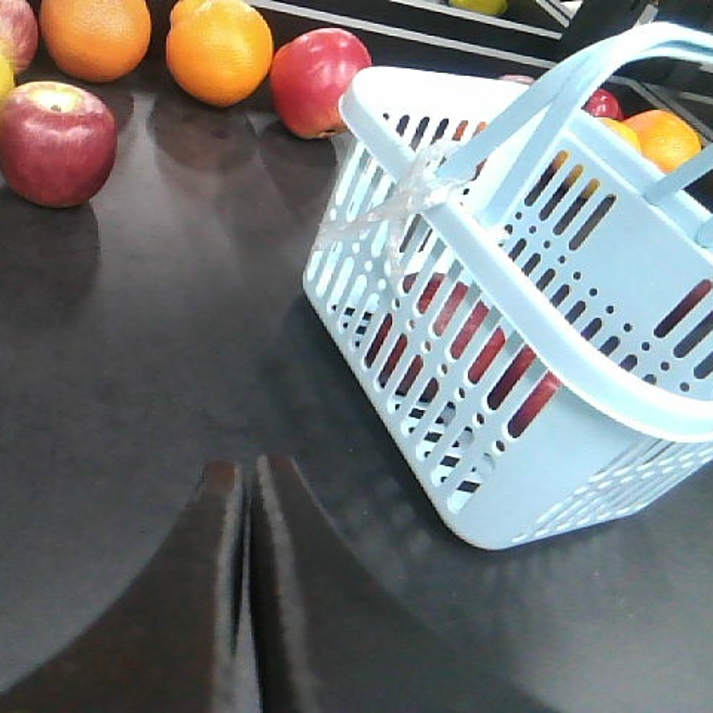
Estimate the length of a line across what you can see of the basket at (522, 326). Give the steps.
Physical size ≈ 23.1 cm
Edges: (522, 86), (522, 542)
Size in the image = 542 - 86 = 456 px
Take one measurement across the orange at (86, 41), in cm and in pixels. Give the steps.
Physical size ≈ 8.7 cm
Edges: (45, 41), (149, 41)
Size in the image = 149 - 45 = 104 px
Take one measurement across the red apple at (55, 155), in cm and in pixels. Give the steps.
Physical size ≈ 8.2 cm
Edges: (55, 82), (55, 207)
Size in the image = 207 - 82 = 125 px
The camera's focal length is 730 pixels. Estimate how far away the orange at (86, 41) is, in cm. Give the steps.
Depth = focal length × physical size / size in the image = 730 × 8.7 / 104 = 61.1 cm
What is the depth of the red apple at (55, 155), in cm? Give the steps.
Depth = focal length × physical size / size in the image = 730 × 8.2 / 125 = 47.9 cm
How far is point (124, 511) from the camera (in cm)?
35.5
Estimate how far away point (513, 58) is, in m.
0.860
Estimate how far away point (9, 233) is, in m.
0.477
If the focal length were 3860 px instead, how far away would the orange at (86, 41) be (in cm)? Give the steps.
Depth = focal length × physical size / size in the image = 3860 × 8.7 / 104 = 322.9 cm
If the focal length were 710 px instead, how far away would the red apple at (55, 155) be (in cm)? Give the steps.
Depth = focal length × physical size / size in the image = 710 × 8.2 / 125 = 46.6 cm
